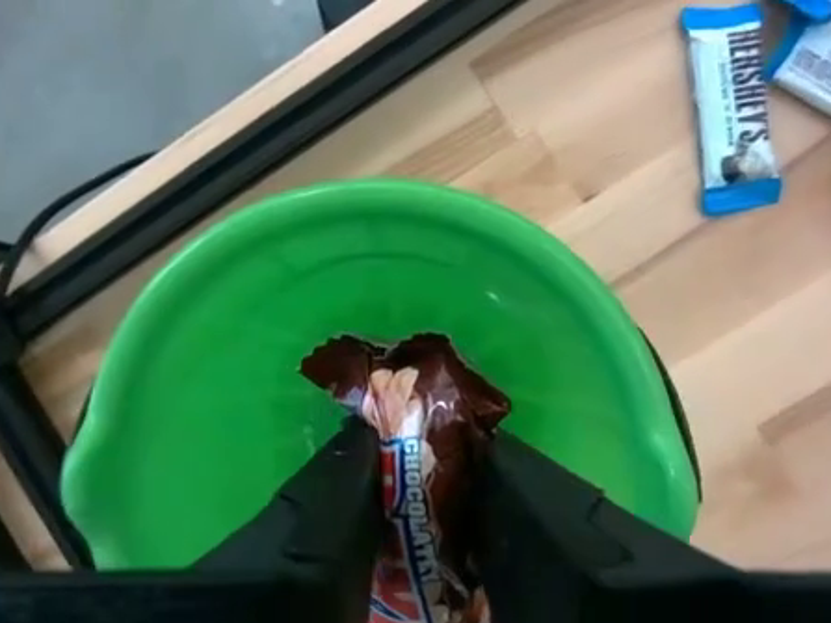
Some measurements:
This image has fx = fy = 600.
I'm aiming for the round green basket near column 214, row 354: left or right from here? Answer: Should be left.
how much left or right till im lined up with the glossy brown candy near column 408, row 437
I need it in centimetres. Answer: 0.4cm to the left, more or less.
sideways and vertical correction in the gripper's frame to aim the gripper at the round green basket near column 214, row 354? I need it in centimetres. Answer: It's 6.4cm to the left and 2.1cm down in the gripper's frame.
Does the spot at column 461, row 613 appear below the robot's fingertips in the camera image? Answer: Yes.
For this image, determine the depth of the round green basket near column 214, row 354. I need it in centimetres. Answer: Roughly 21.0cm.
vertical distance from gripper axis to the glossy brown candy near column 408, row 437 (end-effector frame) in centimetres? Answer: Shift 1.0cm up to line up.
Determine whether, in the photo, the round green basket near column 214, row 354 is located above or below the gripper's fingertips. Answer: In the photo, the round green basket near column 214, row 354 is above the gripper's fingertips.
